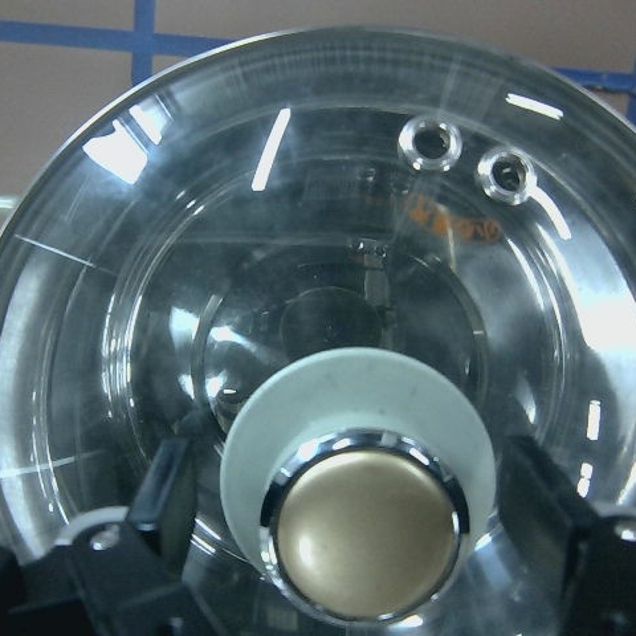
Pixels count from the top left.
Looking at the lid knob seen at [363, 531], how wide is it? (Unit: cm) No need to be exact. 4
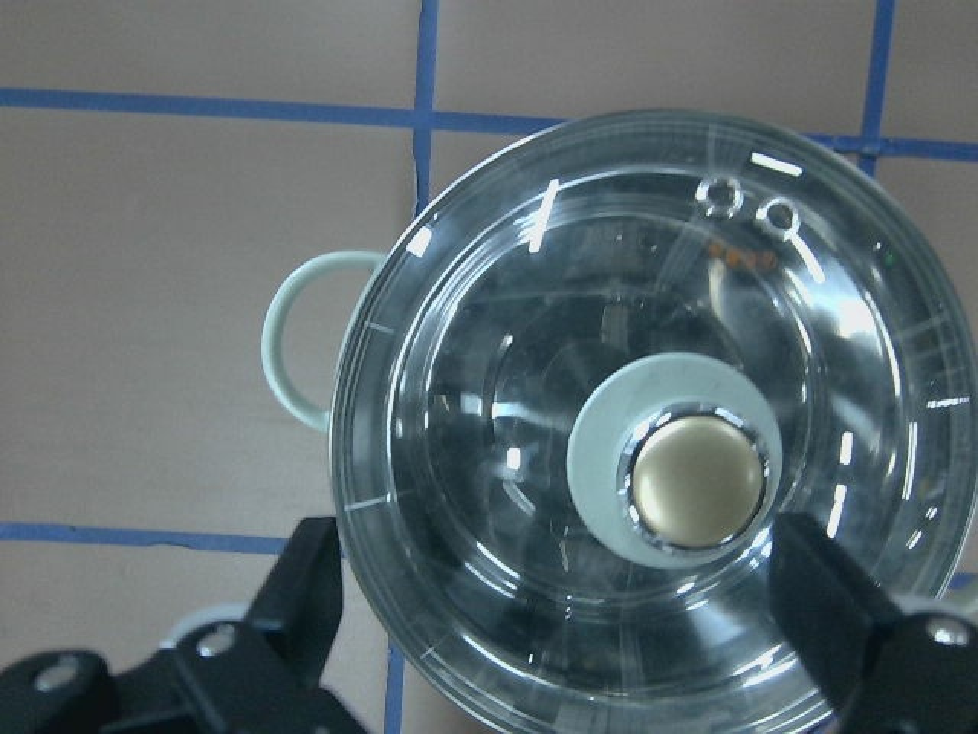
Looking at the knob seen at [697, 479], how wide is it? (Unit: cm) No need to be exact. 4
